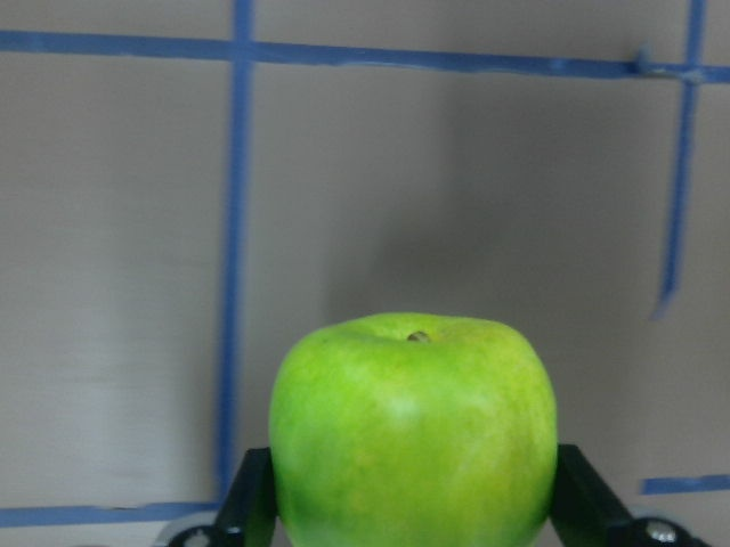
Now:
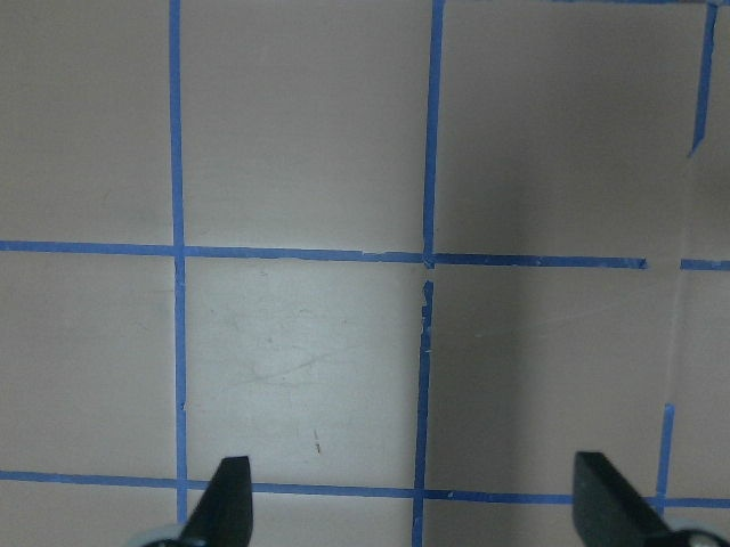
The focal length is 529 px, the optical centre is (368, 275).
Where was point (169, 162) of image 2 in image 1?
out of view
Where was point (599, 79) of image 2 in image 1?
[513, 199]
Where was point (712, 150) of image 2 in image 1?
[688, 309]
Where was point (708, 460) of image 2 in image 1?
out of view
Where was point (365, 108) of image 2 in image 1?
[107, 253]
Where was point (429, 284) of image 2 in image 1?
out of view
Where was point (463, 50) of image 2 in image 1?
[283, 151]
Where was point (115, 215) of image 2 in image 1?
out of view
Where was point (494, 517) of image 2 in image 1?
out of view
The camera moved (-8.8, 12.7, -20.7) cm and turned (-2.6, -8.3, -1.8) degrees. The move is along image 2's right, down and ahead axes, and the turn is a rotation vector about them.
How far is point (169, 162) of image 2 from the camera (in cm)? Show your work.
In image 1: out of view, so can't triangulate
Depth: about 49.9 cm
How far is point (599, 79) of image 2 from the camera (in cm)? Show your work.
In image 1: (513, 199)
Lens distortion: small
Corrected for the turn = (513, 199) rotated by (2.6, 8.3, 1.8) degrees = (604, 176)
Shift in y = 176 - 79 = 97 px
Pixels from centre = 176 - 275 = -99 px
Depth = (focal length * move down - pixels from centre * move ahead) / shift = (529 * 12.7 - (-99) * (-20.7)) / 97 = (6718.3 - 2049.3) / 97 = 4669 / 97 = 48.1 cm
